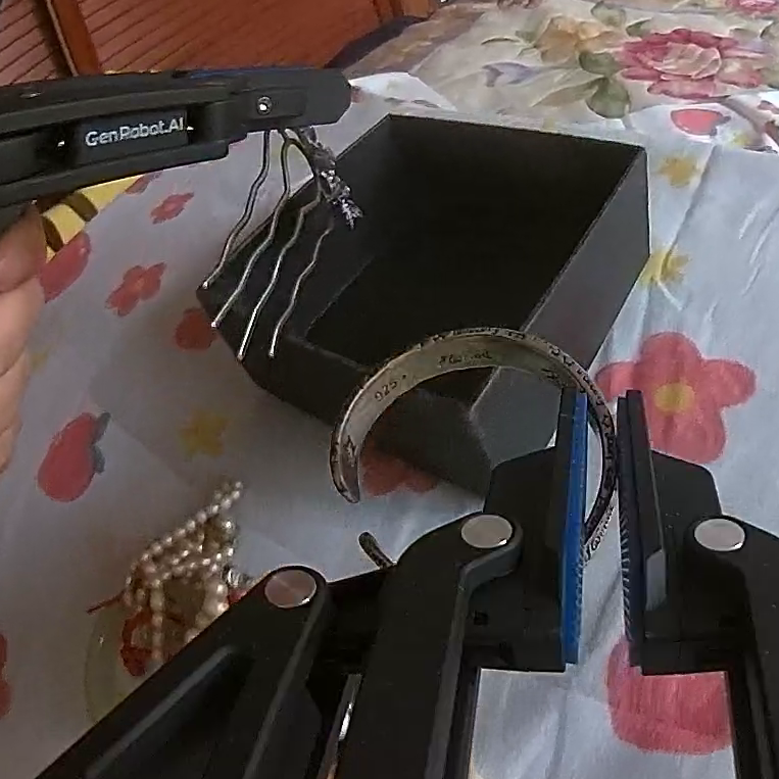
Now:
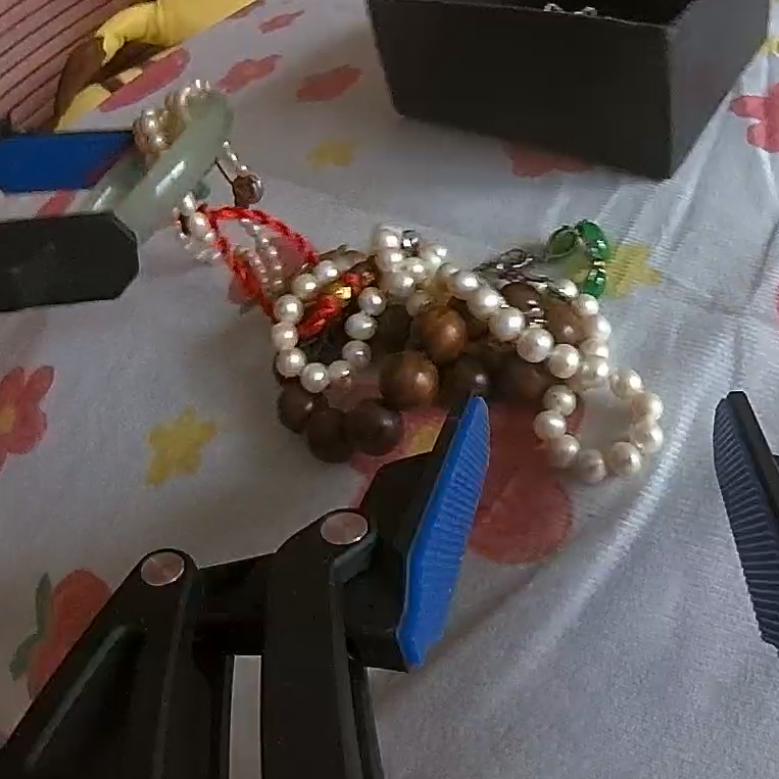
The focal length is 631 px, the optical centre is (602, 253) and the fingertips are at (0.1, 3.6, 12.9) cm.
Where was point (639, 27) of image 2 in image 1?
[451, 407]
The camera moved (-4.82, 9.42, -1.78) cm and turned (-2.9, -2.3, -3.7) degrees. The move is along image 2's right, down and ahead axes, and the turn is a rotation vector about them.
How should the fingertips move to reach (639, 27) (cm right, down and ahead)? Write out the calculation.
Same point in image 1: (451, 407)
Lens distortion: small
Without the rotation = (451, 407) rotated by (2.9, 2.3, 3.7) degrees = (471, 363)
Shift in y = 363 - 27 = 336 px
Pixels from centre = 363 - 253 = 110 px
Depth = (focal length × move down - pixels from centre × move ahead) / shift = (631 × 9.42 - 110 × (-1.78)) / 336 = (5944.02 - (-195.8)) / 336 = 6139.82 / 336 = 18.3 cm
Right of the camera ≈ 1.1 cm
Down from the camera ≈ -6.9 cm
From the fingertips = (right, down, depth) - fingertips = (1.1, -6.9, 18.3) - (0.1, 3.6, 12.9) = (1.0, -10.5, 5.4) cm
Between the fingers? no
